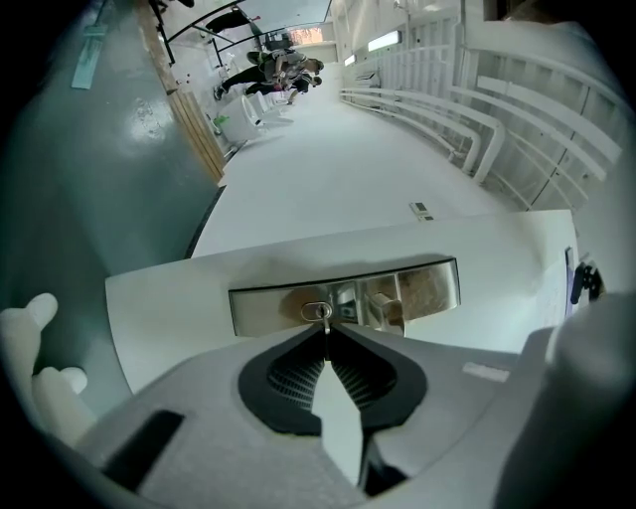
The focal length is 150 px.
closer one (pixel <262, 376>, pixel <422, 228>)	Pixel <262, 376>
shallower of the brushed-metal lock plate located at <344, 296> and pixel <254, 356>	Pixel <254, 356>
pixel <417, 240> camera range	20.4 centimetres
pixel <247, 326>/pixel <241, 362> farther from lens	Pixel <247, 326>
